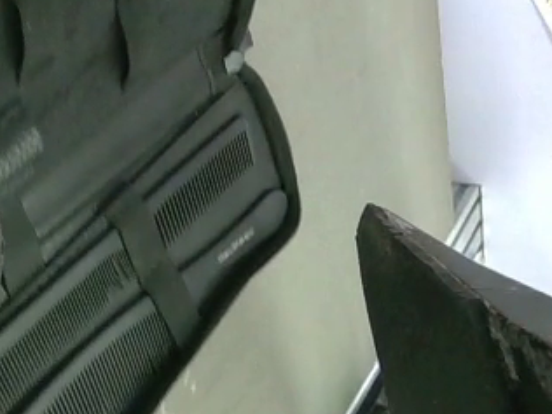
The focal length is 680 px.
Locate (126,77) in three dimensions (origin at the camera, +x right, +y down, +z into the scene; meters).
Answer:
(-0.057, -0.049, 0.252)

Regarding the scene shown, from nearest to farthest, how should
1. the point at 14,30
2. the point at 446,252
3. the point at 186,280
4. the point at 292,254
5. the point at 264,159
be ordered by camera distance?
1. the point at 446,252
2. the point at 14,30
3. the point at 186,280
4. the point at 264,159
5. the point at 292,254

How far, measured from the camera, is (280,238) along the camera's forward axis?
0.361 metres

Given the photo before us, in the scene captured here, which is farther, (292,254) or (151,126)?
(292,254)

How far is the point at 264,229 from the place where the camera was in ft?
1.163

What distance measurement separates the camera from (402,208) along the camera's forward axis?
0.578 metres

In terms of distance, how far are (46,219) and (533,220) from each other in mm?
616

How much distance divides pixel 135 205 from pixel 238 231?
72mm

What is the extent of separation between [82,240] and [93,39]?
0.256ft

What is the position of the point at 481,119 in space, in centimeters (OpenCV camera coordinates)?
(20.0, -8.8, 70.3)

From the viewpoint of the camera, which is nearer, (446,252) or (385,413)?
(446,252)

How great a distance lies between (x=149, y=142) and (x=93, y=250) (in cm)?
5.2

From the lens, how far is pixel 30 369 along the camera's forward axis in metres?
0.238

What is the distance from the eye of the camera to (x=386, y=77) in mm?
513

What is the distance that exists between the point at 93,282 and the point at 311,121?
0.202 metres

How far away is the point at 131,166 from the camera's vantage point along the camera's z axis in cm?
27.5

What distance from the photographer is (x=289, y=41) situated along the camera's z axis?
0.385 metres

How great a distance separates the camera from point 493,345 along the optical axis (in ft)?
0.301

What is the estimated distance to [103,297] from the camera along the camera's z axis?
0.267 m

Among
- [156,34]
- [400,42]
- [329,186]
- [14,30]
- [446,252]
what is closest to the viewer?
[446,252]

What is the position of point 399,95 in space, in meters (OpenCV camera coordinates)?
(0.093, -0.087, 0.538)

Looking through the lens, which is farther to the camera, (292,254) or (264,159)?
(292,254)

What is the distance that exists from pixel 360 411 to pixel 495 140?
31.5 cm
